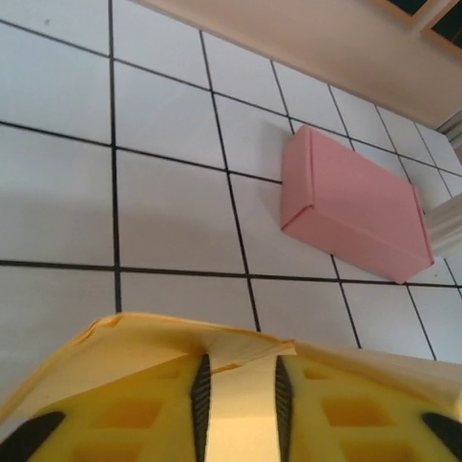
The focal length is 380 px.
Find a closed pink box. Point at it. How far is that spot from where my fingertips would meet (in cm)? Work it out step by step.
Where the fingertips would meet: pixel (243, 371), depth ≈ 9.4 cm
Closed pink box: pixel (355, 213), depth ≈ 33.5 cm
Forward = object depth - fingertip depth = 33.5 - 9.4 = 24.1 cm
Right of the fingertips ≈ 10.2 cm
Down from the fingertips ≈ -5.2 cm
Distance = √(forward² + right² + down²) = √(24.1² + 10.2² + (-5.2)²) = 26.7 cm
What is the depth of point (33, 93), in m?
0.272
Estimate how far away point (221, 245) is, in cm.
29.5
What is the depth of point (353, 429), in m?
0.059
